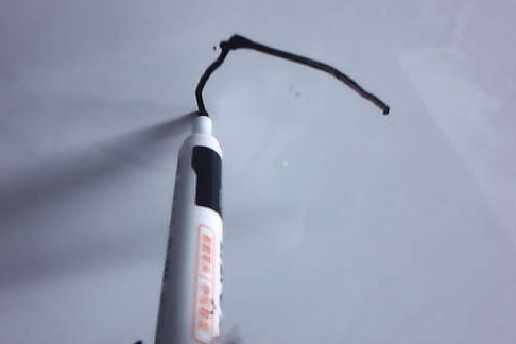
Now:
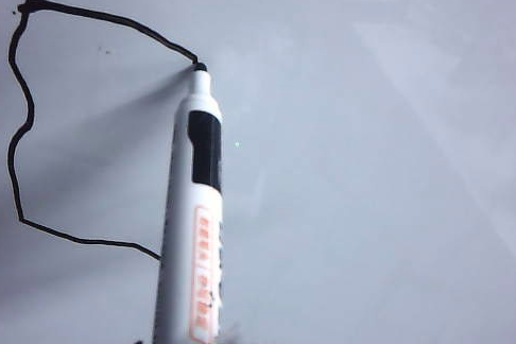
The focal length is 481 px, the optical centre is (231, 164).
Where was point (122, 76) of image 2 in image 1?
[304, 118]
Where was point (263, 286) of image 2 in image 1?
[394, 336]
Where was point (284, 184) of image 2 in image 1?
[444, 240]
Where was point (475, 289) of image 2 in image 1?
out of view
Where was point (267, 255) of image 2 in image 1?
[406, 307]
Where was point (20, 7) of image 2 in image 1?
[220, 42]
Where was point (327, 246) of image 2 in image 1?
[473, 306]
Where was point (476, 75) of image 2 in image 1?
out of view
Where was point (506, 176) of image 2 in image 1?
out of view
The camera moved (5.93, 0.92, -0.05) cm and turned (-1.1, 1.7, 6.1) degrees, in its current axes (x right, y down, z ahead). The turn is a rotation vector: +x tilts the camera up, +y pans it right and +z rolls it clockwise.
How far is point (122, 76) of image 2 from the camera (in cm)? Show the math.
Same point in image 1: (304, 118)
Lens distortion: small
Corrected for the turn = (304, 118) rotated by (1.1, -1.7, -6.1) degrees = (284, 102)
Disparity in x = 284 - 122 = 162 px
Pixels from centre = 284 - 231 = 53 px
Depth = (focal length * move right - pixels from centre * move ahead) / disparity = (481 * 5.93 - 53 * (-0.05)) / 162 = (2852.33 - (-2.65)) / 162 = 2854.98 / 162 = 17.6 cm
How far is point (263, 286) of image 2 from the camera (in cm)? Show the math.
Same point in image 1: (394, 336)
Lens distortion: small
Corrected for the turn = (394, 336) rotated by (1.1, -1.7, -6.1) degrees = (394, 307)
Disparity in x = 394 - 263 = 131 px
Pixels from centre = 394 - 231 = 163 px
Depth = (focal length * move right - pixels from centre * move ahead) / disparity = (481 * 5.93 - 163 * (-0.05)) / 131 = (2852.33 - (-8.15)) / 131 = 2860.48 / 131 = 21.8 cm
